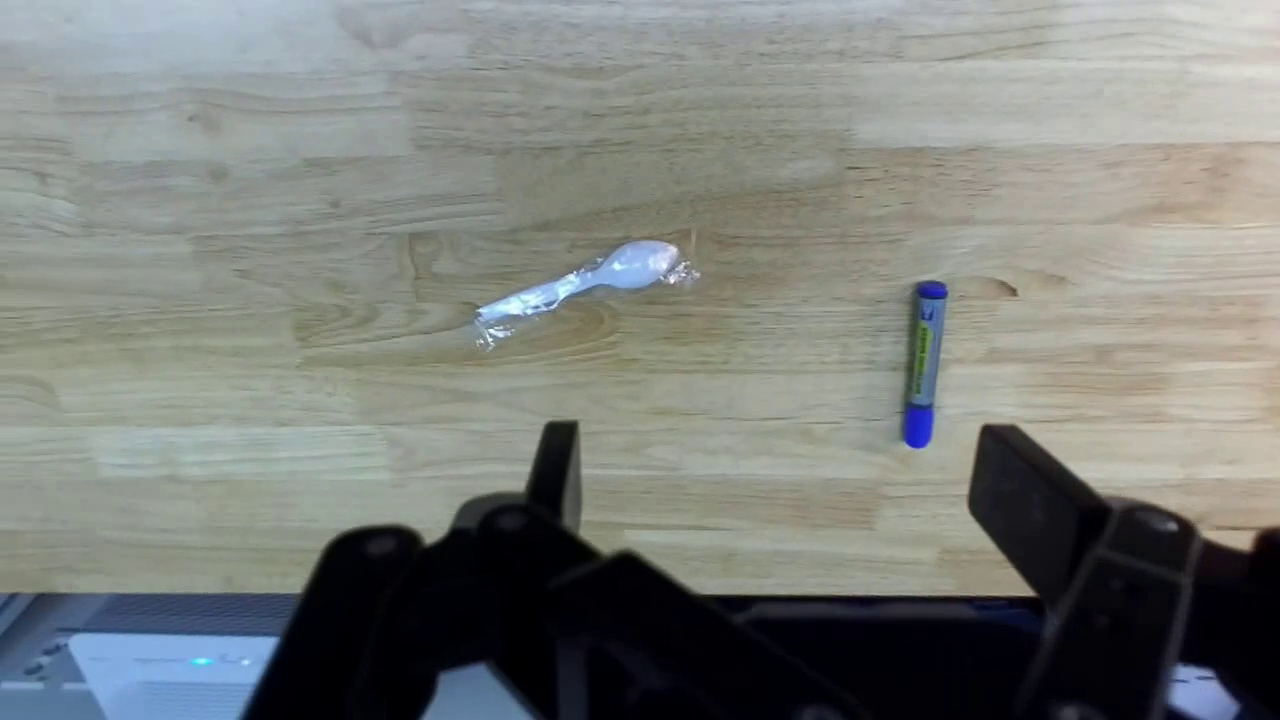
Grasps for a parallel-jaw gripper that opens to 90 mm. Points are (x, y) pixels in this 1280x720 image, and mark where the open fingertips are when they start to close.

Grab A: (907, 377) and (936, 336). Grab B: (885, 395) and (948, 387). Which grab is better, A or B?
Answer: B

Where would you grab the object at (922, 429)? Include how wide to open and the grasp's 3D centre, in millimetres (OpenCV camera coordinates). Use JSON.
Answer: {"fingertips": [[893, 367], [947, 363]], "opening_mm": 39, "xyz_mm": [200, 1, 530]}

